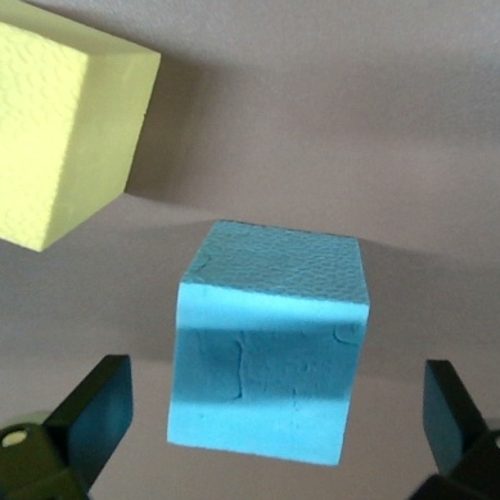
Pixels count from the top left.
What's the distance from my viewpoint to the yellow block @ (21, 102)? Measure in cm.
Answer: 13.4 cm
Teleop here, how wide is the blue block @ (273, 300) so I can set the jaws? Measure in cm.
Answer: 5.7 cm
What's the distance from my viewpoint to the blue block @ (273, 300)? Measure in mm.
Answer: 151 mm
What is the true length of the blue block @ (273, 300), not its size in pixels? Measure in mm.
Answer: 81 mm
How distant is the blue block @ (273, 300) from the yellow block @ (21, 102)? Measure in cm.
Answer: 9.0 cm
